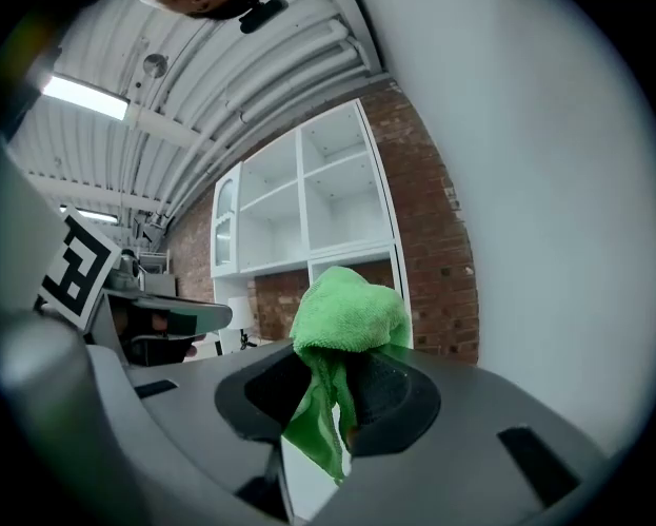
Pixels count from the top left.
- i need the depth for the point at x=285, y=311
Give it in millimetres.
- 973 millimetres
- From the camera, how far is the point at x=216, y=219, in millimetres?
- 845 millimetres
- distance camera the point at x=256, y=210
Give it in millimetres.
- 777 millimetres
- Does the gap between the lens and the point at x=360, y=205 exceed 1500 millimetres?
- no
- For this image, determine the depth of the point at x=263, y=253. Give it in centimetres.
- 87.7 centimetres
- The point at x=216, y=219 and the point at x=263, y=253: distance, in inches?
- 14.9 inches
